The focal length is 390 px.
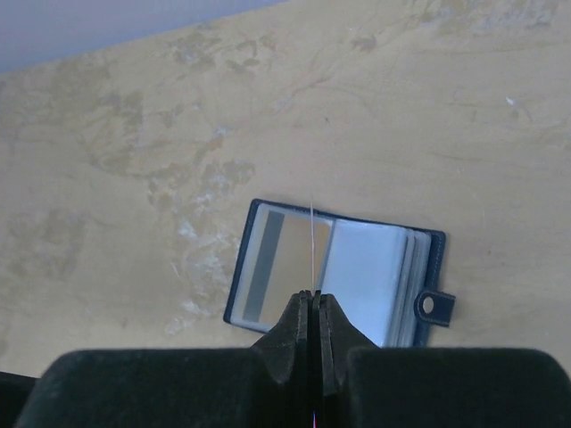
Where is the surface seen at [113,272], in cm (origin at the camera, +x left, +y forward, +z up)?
(17.4, 40.8, -6.0)

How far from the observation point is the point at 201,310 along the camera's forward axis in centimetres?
35.0

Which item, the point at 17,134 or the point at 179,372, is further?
the point at 17,134

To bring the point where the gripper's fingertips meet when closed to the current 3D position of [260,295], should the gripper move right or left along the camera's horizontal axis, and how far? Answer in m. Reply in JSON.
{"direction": "left", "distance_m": 0.029}

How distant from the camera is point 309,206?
33.1 cm

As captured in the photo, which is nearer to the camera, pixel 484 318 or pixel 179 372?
pixel 179 372

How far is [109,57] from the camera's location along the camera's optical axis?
0.513m

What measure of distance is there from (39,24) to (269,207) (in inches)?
15.67

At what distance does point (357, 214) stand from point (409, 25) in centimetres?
17.8

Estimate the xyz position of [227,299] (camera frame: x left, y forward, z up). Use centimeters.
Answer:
(4.9, 34.2, -7.4)

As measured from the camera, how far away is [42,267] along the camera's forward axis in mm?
459

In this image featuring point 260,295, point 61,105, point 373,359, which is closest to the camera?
point 373,359

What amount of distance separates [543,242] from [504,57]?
15.1 centimetres

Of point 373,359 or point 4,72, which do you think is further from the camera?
point 4,72

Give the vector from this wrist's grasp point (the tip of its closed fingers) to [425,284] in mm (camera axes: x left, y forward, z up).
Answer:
(-89, 122, -13)

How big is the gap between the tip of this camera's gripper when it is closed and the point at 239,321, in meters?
0.177

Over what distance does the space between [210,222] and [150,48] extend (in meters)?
0.252

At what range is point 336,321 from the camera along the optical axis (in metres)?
0.109

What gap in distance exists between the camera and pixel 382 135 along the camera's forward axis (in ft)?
1.049

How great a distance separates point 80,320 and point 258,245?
0.226 metres

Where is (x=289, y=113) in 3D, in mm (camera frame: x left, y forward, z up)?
(-4, 367, 94)

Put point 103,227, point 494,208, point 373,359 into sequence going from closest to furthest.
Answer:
1. point 373,359
2. point 494,208
3. point 103,227

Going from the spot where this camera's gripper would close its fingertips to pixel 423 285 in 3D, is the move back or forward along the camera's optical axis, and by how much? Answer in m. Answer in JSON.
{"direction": "forward", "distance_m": 0.122}

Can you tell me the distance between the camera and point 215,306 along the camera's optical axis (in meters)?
0.345

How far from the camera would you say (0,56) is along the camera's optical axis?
0.575 metres

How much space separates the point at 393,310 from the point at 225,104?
26.8cm

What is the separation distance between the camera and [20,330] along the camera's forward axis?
446 mm
